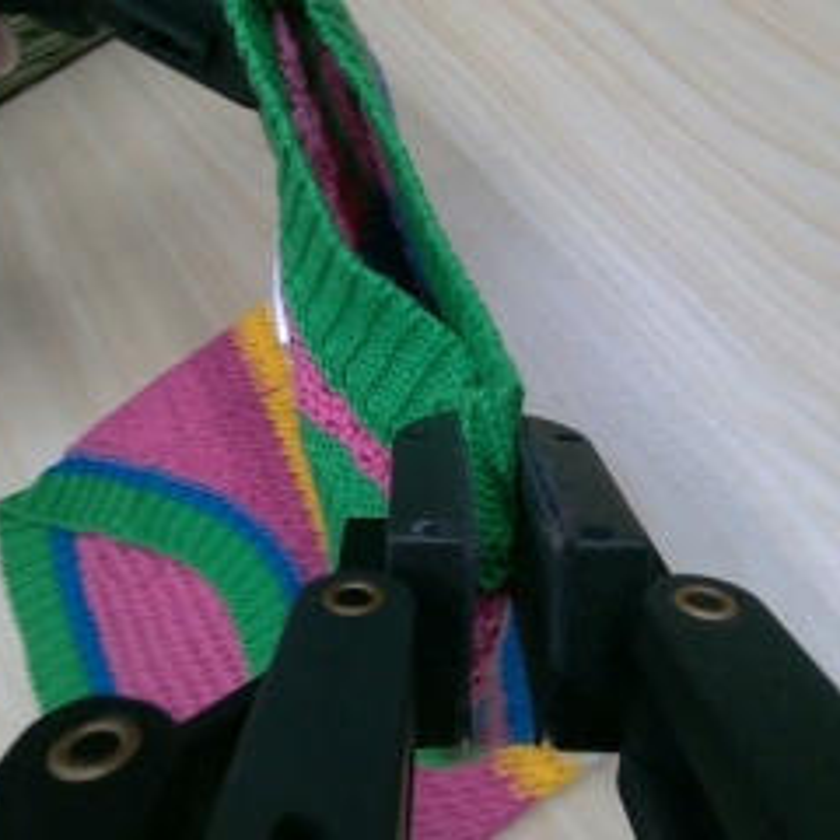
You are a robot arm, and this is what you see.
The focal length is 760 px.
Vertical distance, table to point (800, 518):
0cm
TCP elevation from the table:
10cm
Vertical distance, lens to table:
20cm
